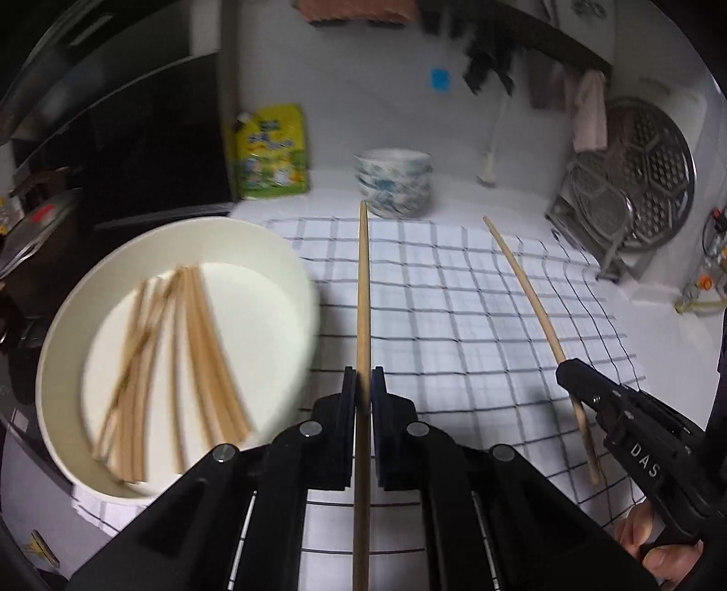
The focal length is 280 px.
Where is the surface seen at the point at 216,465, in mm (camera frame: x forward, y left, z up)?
(59, 40, -44)

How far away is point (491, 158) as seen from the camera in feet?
1.46

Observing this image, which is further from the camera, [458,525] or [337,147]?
[337,147]

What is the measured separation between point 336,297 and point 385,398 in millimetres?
215

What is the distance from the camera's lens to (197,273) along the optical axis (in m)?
0.28

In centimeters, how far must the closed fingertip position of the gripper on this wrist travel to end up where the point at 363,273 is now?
6.0

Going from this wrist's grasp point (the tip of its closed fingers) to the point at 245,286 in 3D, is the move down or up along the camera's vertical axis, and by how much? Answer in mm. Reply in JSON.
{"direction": "up", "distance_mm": 55}

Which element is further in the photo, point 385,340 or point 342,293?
point 342,293

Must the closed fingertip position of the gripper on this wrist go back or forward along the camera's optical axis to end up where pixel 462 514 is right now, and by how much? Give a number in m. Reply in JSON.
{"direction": "back", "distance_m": 0.086}

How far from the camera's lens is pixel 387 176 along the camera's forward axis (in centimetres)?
36.1

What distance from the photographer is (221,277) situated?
11.06 inches

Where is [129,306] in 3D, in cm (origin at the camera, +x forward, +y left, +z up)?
(24.1, 27.4, -0.2)

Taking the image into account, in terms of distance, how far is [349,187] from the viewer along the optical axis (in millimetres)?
499

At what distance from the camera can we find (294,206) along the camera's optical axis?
1.487 feet

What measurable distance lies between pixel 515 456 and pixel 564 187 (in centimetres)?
63.3

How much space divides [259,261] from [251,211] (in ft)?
0.70

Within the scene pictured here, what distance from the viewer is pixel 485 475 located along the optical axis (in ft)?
0.21

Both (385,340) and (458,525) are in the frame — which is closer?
(458,525)

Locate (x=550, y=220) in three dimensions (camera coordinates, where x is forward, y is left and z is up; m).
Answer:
(0.513, -0.430, 0.194)

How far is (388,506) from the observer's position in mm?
164

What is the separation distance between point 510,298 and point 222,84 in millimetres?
532

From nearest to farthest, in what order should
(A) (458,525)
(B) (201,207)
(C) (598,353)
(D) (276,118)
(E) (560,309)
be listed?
(A) (458,525)
(C) (598,353)
(E) (560,309)
(D) (276,118)
(B) (201,207)

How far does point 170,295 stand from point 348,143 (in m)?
0.39

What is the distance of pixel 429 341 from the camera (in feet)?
0.89

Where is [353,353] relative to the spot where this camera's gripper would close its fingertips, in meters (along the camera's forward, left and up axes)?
(0.126, 0.009, -0.010)

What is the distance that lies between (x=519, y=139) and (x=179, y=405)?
25.90 inches

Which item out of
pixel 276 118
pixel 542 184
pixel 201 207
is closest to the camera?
pixel 276 118
